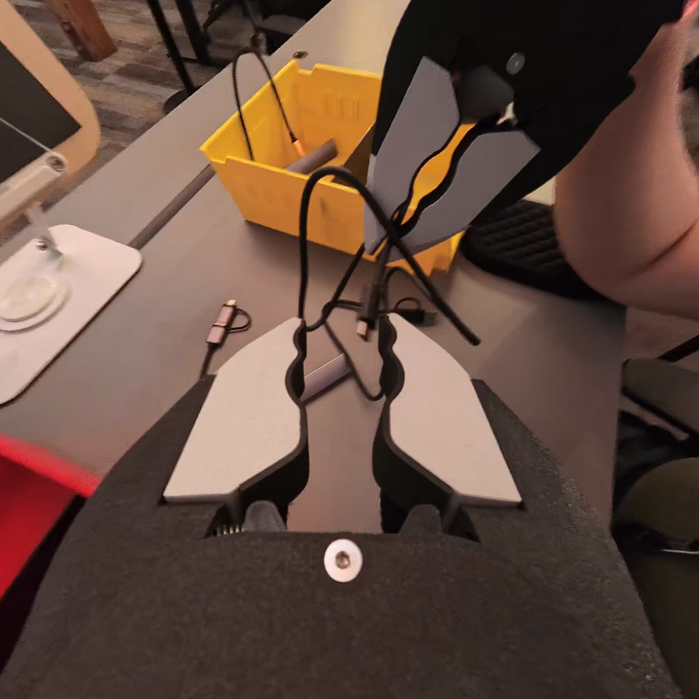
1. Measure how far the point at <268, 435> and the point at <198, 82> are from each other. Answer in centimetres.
I'd say 269.9 centimetres.
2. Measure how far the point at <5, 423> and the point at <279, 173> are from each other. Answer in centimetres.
I'd say 37.0 centimetres.
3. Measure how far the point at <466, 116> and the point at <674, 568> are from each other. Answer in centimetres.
I'd say 40.2 centimetres.
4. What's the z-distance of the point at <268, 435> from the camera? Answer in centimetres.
About 7.5 centimetres from the camera.
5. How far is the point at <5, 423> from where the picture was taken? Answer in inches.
Somewhere near 12.2 inches.
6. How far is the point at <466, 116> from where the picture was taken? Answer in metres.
Its depth is about 0.148 metres.
